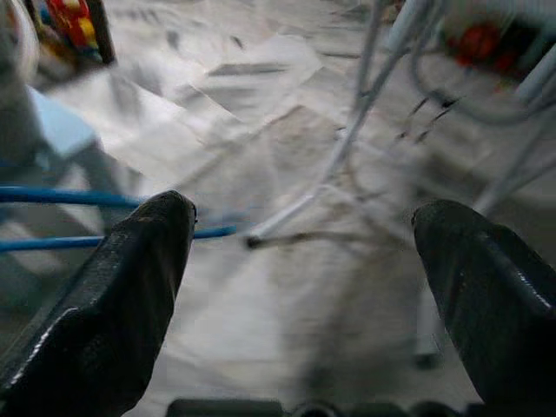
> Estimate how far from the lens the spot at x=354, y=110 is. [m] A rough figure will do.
0.80 m
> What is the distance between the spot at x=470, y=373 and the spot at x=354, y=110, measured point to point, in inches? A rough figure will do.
31 in
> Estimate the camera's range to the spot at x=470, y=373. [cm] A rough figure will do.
8 cm
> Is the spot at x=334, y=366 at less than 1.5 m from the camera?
Yes
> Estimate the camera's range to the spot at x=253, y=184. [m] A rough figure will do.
1.03 m
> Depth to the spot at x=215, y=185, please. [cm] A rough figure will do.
101 cm
